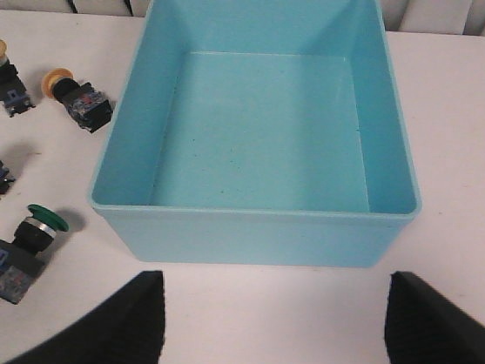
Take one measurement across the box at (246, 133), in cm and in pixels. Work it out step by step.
Real size ≈ 23.4 cm
Edges: (111, 133), (404, 133)
Size in the image = 404 - 111 = 293 px
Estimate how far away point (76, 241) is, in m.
0.392
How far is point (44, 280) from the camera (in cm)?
36.9
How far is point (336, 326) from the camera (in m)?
0.358
